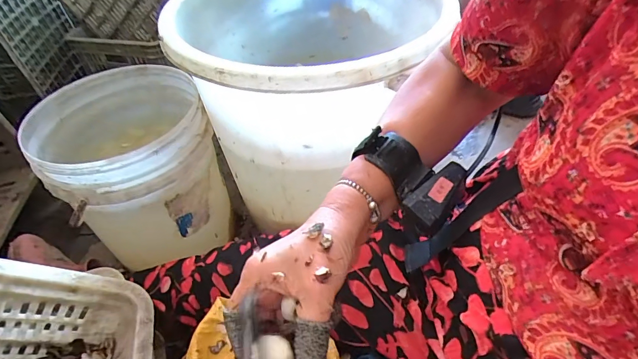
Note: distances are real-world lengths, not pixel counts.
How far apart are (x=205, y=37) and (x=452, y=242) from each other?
24.89 inches

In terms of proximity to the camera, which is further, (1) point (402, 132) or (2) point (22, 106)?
(2) point (22, 106)

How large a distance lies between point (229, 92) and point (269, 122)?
6.8cm

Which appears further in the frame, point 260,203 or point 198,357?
point 260,203

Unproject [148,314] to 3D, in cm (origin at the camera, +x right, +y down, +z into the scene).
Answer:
(-19.0, 15.0, 42.0)

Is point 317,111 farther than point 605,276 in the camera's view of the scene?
Yes

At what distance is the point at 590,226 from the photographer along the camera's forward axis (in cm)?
20.0

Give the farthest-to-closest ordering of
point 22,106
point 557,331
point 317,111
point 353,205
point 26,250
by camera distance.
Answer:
point 22,106 > point 26,250 > point 317,111 > point 353,205 > point 557,331

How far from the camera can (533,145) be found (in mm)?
236

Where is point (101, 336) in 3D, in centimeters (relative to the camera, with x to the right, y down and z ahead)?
(-26.6, 19.1, 46.1)

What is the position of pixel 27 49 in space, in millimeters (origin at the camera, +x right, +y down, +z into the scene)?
(-807, -360, 1046)

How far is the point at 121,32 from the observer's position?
112.8 cm

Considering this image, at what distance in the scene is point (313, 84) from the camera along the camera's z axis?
1.484ft

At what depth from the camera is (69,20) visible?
125.8 centimetres

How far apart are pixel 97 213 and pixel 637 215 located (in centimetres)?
68.8

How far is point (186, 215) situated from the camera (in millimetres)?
705

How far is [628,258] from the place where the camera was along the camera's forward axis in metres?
0.18

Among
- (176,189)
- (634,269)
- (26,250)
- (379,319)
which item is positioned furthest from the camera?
(26,250)

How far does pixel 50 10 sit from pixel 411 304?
1.41 m

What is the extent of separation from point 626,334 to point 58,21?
1.56 m

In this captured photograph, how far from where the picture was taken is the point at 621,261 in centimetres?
18.7

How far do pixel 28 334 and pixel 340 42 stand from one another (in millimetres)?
758

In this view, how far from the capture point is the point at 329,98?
0.47 meters
